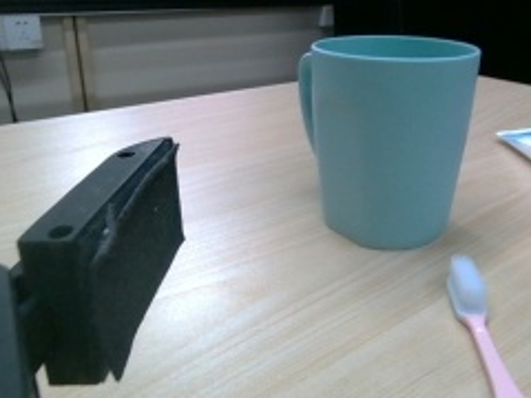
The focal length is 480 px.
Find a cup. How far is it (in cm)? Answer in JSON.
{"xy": [386, 82], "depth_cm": 21.5}
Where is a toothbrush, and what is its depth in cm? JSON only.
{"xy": [463, 284], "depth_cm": 19.9}
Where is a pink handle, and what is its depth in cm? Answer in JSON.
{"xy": [487, 352], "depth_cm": 18.0}
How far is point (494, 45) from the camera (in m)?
1.215
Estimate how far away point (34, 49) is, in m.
1.282
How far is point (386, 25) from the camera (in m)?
1.521
